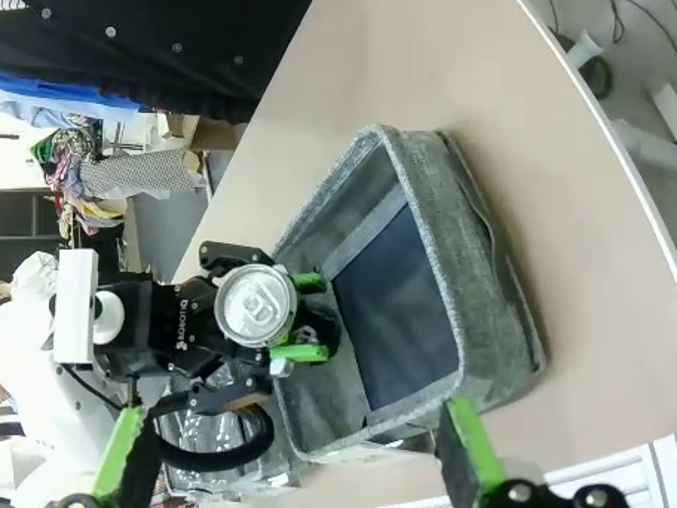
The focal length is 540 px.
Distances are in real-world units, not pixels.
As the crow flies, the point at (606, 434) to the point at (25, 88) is 176.0 cm.
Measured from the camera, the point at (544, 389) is 37.2 cm away.
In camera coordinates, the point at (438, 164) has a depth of 40.1 cm.
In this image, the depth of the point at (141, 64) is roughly 78.9 cm.
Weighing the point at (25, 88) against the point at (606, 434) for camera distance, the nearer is the point at (606, 434).
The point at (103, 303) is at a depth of 35.6 cm.
